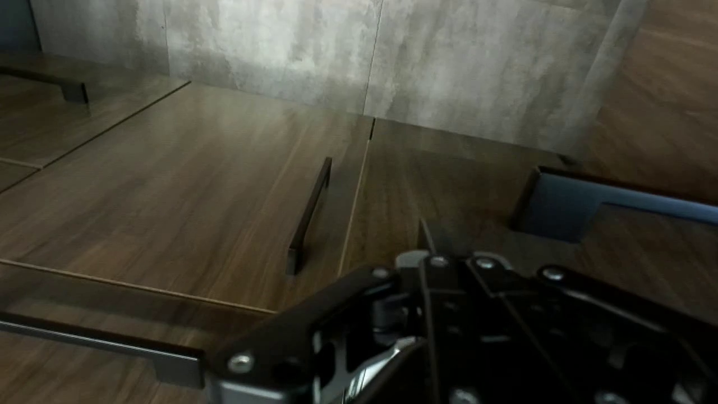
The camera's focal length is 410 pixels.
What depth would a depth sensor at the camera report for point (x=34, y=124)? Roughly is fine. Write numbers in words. Fifty-nine centimetres.
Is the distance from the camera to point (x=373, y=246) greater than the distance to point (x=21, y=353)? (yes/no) Yes.
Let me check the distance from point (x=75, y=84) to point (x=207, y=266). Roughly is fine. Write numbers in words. Forty-eight centimetres.
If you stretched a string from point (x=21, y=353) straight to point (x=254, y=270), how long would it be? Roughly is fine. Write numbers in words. Nineteen centimetres.
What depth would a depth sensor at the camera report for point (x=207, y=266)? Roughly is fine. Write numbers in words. Forty-one centimetres.
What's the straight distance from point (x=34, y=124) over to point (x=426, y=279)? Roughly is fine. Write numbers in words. Seventy centimetres.
